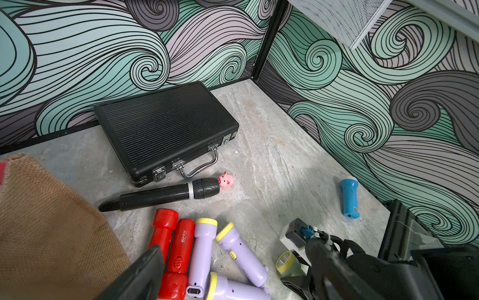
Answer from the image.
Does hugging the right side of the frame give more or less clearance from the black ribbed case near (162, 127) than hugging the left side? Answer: more
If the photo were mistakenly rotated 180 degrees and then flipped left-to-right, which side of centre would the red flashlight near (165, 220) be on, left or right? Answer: left
